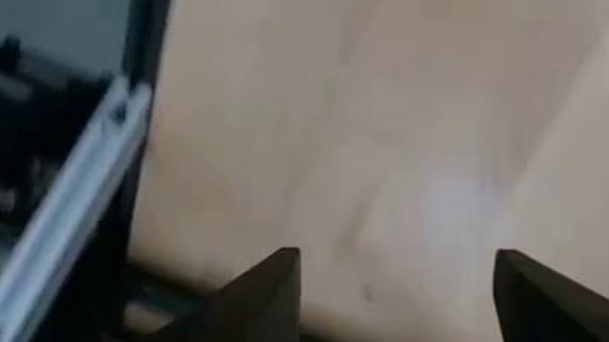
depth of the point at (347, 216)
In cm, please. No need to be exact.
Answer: 27
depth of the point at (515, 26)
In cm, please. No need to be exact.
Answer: 21
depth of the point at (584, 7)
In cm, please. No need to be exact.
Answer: 20
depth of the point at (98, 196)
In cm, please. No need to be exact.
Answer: 26
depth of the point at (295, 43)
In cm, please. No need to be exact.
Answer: 24
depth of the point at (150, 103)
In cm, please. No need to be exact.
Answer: 27
